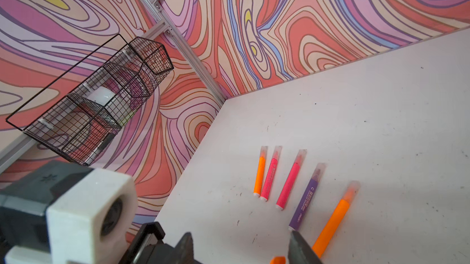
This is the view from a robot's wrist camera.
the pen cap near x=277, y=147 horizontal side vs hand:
right
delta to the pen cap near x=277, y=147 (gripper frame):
right 95 mm, down 160 mm and forward 362 mm
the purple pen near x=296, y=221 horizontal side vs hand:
right
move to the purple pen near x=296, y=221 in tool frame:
right 100 mm, down 192 mm and forward 174 mm
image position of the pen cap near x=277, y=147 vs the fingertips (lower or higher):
higher
